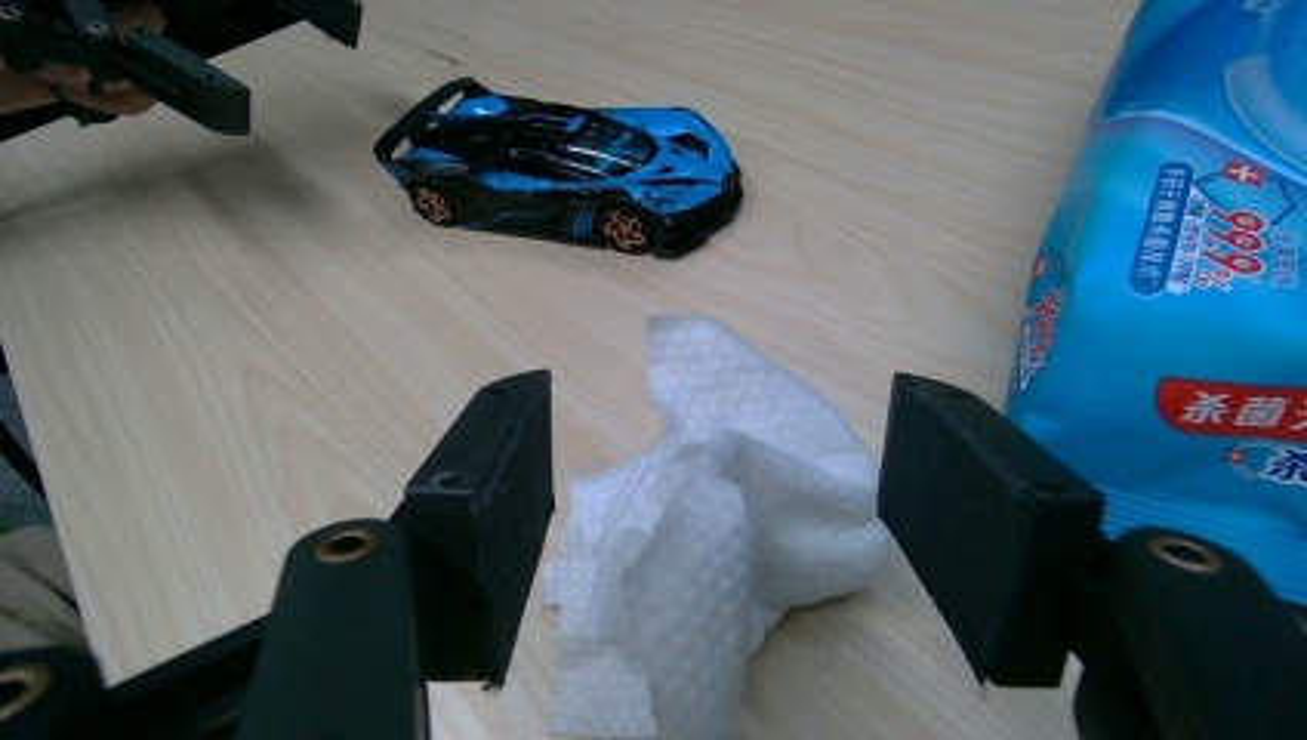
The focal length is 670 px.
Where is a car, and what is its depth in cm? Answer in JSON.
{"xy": [614, 177], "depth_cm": 25.1}
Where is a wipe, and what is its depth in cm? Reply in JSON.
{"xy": [1160, 371], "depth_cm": 12.7}
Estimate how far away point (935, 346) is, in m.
0.20
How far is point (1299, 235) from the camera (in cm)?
12.9
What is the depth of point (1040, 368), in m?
0.14
